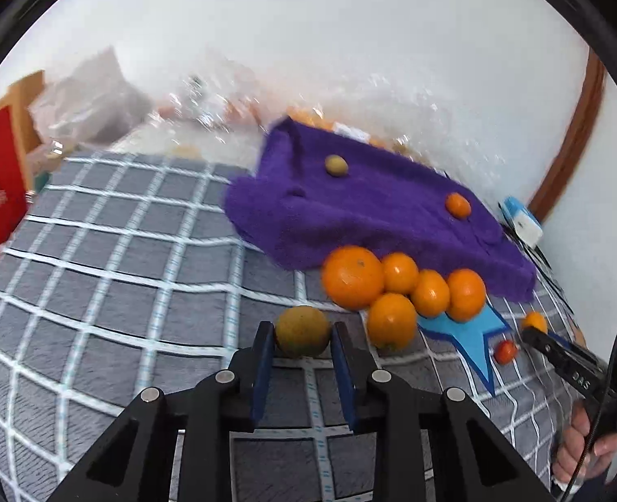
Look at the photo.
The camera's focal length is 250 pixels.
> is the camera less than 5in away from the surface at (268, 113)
nope
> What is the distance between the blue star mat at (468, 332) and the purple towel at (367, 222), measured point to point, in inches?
5.2in
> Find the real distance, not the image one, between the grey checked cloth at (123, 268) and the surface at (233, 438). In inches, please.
4.7in
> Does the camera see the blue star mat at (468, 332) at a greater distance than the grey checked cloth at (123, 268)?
yep
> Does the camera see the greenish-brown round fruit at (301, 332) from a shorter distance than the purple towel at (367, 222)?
yep
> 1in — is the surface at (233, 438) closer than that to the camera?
nope
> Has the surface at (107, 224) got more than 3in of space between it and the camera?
yep
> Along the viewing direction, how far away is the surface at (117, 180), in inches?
6.7in
